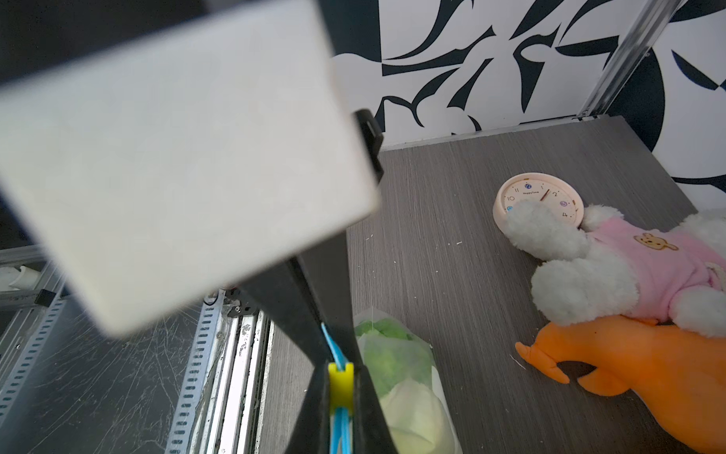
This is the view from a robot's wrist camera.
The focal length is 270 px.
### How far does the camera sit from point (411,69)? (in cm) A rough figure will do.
55 cm.

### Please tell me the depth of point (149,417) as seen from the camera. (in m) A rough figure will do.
0.40 m.

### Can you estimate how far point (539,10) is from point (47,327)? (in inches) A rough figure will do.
43 in.

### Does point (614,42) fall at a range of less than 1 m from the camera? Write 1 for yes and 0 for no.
1

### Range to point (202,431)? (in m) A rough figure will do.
0.39 m.

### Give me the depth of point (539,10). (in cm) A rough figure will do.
48 cm.

